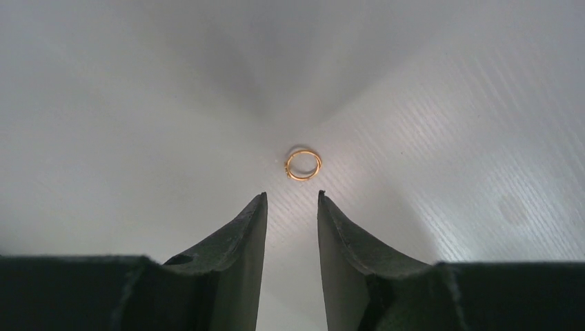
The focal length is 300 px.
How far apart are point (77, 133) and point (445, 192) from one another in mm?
247

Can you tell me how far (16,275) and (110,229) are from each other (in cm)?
24.7

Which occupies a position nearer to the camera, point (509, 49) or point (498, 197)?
point (509, 49)

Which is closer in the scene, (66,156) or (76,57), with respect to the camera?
(76,57)

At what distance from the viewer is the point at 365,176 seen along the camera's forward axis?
0.19m

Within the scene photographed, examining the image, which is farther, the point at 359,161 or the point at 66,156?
the point at 66,156

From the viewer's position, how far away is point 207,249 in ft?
0.26

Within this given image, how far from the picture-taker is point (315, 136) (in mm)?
181

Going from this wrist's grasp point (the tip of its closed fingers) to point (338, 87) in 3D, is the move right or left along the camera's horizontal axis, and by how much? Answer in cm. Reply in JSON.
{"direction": "right", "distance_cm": 2.6}

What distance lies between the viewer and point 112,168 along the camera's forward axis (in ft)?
0.69

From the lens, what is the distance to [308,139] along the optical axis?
18.2cm

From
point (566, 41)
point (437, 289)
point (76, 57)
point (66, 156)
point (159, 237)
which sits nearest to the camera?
point (437, 289)

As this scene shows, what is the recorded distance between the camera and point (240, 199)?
0.693 feet

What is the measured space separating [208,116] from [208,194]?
2.36 inches

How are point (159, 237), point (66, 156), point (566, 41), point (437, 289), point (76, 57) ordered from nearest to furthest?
point (437, 289) → point (566, 41) → point (76, 57) → point (66, 156) → point (159, 237)

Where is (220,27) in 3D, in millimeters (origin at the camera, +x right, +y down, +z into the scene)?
(-39, -73, 156)

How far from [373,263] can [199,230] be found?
0.620 ft

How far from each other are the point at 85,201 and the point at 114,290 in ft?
0.81

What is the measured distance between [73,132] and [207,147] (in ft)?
0.31

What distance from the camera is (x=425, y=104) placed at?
0.536ft

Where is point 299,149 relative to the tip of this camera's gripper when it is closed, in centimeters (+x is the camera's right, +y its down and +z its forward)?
(0.4, -2.7, 3.7)

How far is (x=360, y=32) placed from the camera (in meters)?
0.15

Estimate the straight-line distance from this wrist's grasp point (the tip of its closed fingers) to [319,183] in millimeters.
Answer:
51

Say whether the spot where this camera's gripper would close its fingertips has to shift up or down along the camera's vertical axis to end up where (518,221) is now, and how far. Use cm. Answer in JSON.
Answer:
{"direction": "down", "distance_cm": 2.0}

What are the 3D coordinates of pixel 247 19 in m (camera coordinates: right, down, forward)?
(-0.025, -0.075, 0.152)

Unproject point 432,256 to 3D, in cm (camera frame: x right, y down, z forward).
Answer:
(10.1, 6.7, 21.9)

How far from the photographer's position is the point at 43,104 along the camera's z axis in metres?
0.19
